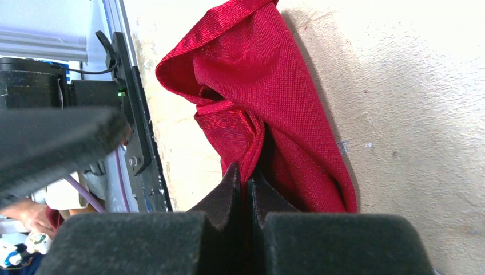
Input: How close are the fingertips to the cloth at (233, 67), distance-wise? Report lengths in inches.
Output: 2.4 in
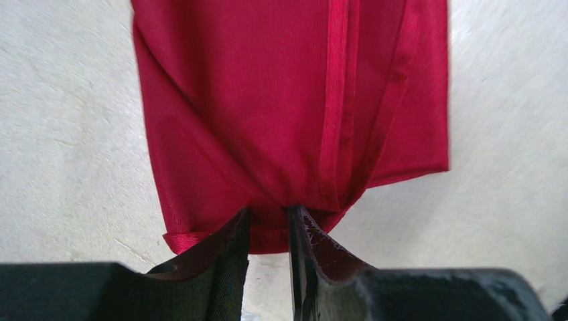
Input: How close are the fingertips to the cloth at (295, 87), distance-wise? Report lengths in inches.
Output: 2.5 in
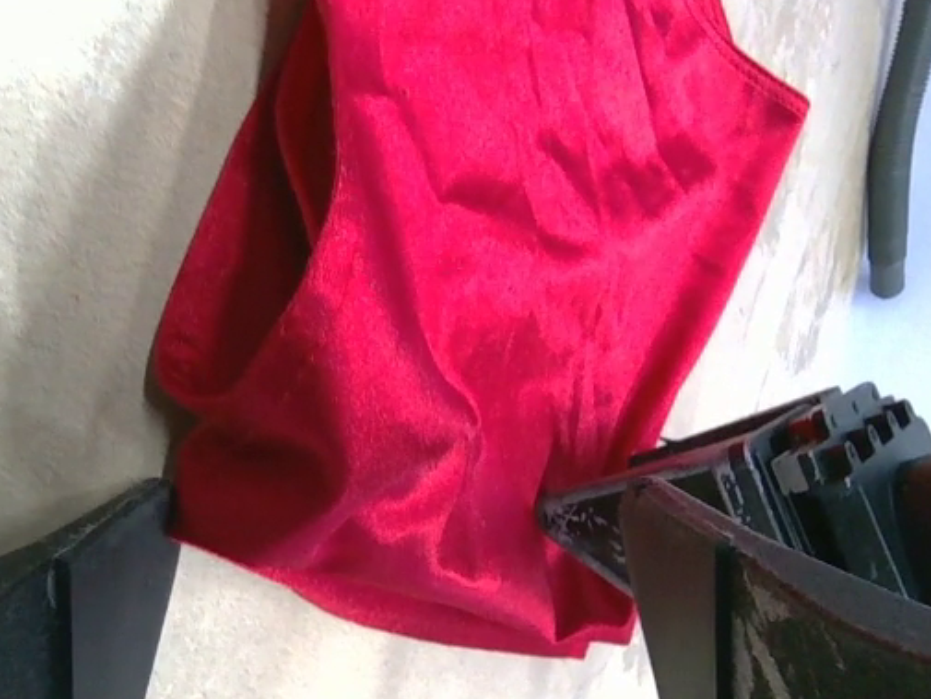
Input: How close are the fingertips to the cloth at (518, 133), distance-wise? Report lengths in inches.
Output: 4.4 in
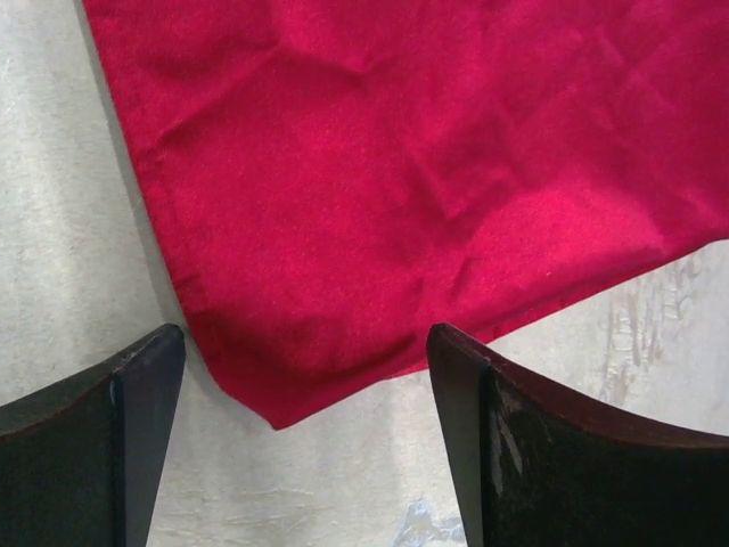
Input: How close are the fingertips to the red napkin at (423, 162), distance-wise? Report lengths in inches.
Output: 2.8 in
